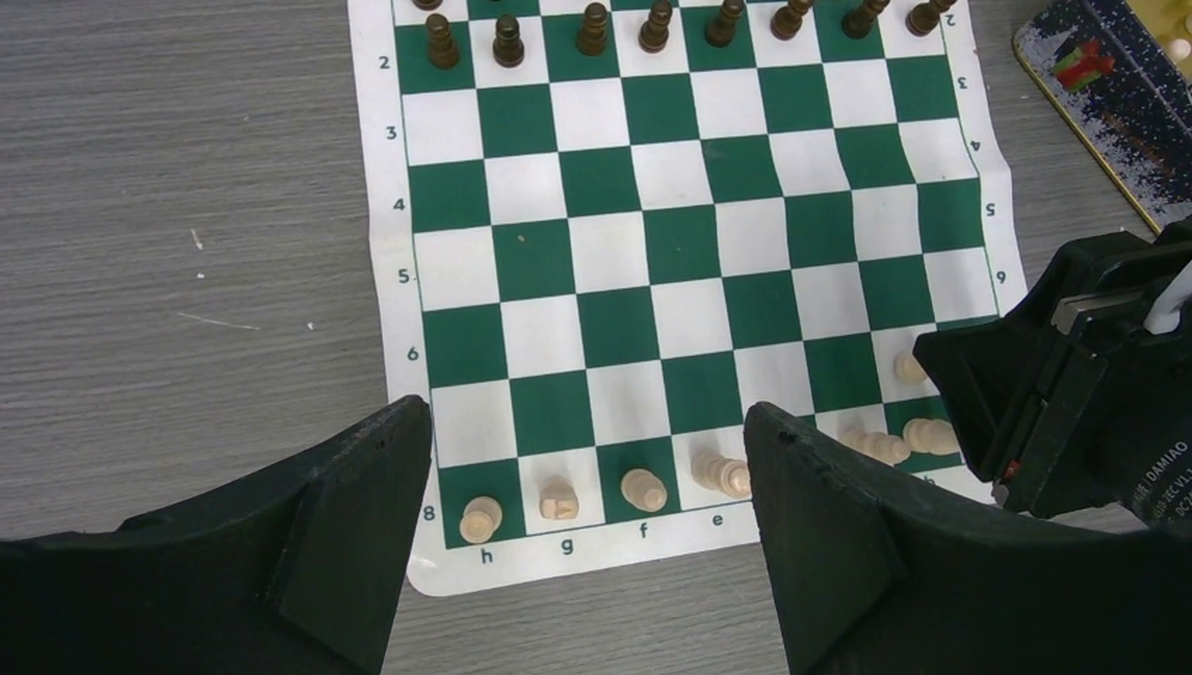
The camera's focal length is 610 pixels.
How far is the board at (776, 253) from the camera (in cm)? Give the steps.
True size ≈ 33.2 cm
Opposite edges: (378, 300), (1012, 226)
Apparent size = √((1012 - 378)² + (300 - 226)²) = 638 px
Depth = focal length · true size / apparent size = 610 · 33.2 / 638 = 31.7 cm
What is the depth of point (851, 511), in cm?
8.7
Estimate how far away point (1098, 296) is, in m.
0.17
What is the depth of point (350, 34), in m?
0.30
